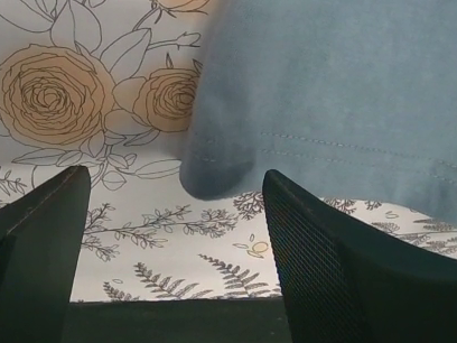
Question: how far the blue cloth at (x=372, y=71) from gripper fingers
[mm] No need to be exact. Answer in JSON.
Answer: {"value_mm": 79}

